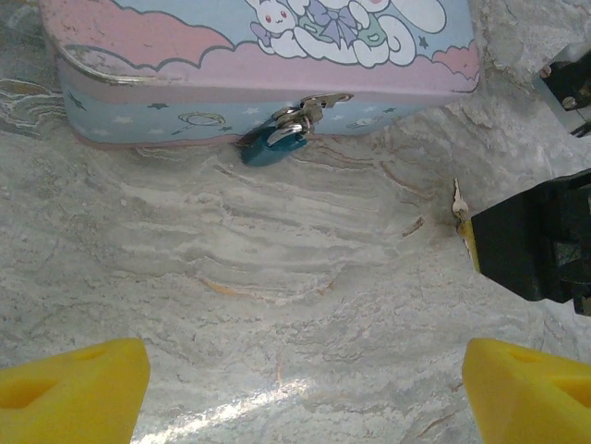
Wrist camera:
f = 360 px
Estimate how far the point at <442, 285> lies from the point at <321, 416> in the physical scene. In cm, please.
12.4 cm.
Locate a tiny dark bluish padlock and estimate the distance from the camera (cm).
<272, 144>, 16.2 cm
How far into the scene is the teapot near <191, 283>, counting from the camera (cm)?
This photo doesn't show any teapot.
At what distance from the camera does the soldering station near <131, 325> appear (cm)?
I can't answer that: there isn't a soldering station in the photo.
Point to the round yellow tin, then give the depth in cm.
No round yellow tin in view, so I can't say.
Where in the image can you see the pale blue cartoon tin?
<259, 65>
